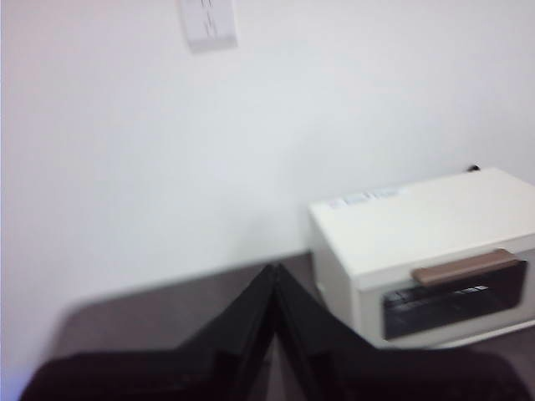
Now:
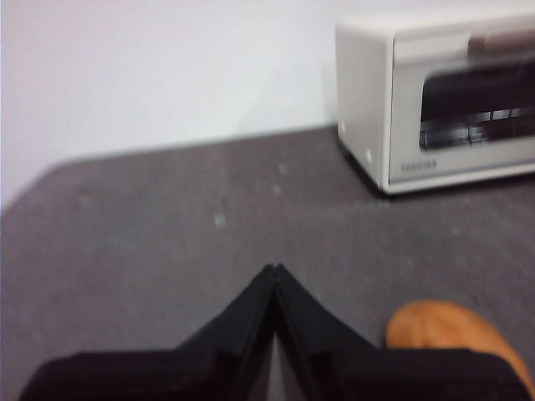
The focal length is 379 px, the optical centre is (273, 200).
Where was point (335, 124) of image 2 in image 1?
[312, 254]
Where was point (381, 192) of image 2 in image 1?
hidden
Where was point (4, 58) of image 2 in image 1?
[21, 224]
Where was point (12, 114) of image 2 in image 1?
[27, 267]
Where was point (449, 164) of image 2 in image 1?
[405, 342]
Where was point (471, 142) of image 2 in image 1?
[420, 327]
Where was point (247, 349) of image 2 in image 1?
on the gripper
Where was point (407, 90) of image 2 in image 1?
[369, 304]
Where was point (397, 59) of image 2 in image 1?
[360, 289]
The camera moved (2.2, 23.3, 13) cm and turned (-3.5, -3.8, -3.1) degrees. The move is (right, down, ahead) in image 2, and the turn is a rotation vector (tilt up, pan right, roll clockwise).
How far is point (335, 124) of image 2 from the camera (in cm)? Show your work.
Same point in image 1: (312, 254)
Lens distortion: small
With the camera's turn undone = (312, 254) rotated by (3.5, 3.8, 3.1) degrees = (335, 234)
Disparity in y = 234 - 124 = 110 px
Pixels from centre = 234 - 200 = 34 px
Depth = (focal length × move down - pixels from centre × move ahead) / disparity = (379 × 23.3 - 34 × 13) / 110 = (8830.7 - 442) / 110 = 8388.7 / 110 = 76.3 cm
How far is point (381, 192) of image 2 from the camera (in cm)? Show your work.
Same point in image 1: hidden, so can't triangulate
Depth ≈ 50.0 cm
